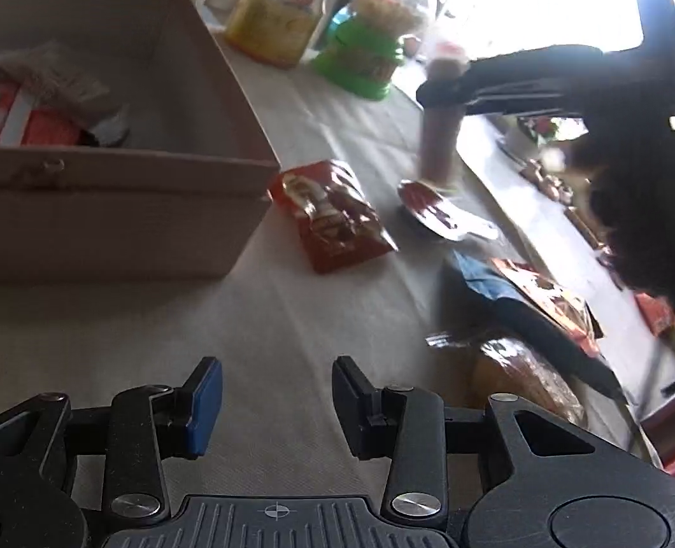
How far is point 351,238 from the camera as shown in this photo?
0.269 meters

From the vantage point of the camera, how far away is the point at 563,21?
2.479 m

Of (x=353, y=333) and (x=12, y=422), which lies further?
(x=353, y=333)

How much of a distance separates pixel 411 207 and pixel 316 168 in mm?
79

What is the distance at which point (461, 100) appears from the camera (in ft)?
0.866

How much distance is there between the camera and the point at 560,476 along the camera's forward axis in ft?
0.221

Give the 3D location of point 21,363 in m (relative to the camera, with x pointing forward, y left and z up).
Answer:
(0.139, 0.110, -0.033)

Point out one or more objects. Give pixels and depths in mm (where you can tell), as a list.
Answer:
- stick (438, 138)
- open cardboard box (18, 188): 124 mm
- red snack packet (330, 214): 271 mm

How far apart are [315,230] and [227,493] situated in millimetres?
150

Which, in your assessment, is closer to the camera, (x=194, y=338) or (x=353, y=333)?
(x=194, y=338)

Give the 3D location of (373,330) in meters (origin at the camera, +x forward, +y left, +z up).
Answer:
(0.247, -0.019, -0.029)

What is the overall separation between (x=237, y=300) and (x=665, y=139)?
0.238 metres

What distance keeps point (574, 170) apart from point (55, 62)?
0.306 metres

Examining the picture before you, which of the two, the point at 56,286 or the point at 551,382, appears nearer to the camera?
the point at 56,286

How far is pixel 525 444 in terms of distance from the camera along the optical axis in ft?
0.253

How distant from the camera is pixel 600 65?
0.201m

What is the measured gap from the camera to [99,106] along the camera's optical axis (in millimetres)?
214

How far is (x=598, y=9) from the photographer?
2.284m
